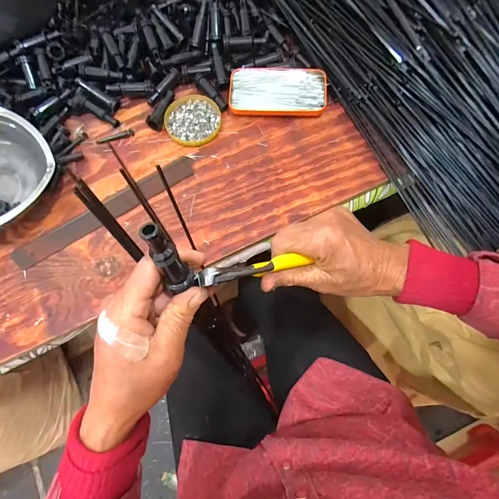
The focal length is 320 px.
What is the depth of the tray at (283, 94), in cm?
48.1
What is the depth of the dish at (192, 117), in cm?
48.6
